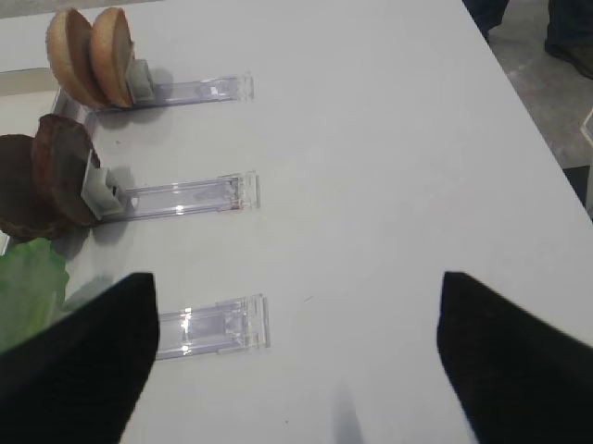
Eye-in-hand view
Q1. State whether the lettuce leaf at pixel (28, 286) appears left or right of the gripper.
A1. Left.

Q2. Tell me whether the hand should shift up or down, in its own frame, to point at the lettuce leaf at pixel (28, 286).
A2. Down.

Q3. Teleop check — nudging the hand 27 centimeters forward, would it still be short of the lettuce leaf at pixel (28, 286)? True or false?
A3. False.

